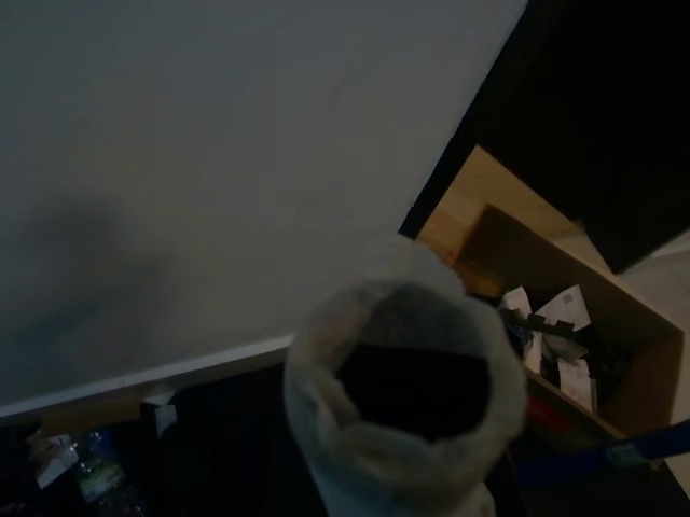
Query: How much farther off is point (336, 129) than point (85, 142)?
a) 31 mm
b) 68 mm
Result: b
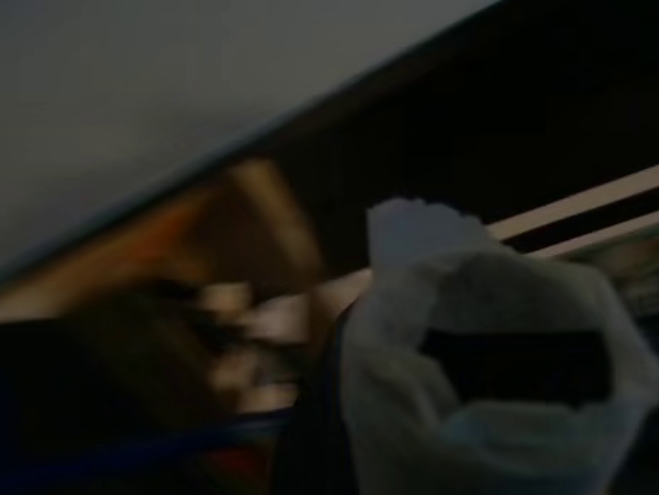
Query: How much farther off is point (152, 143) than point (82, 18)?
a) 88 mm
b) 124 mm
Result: b
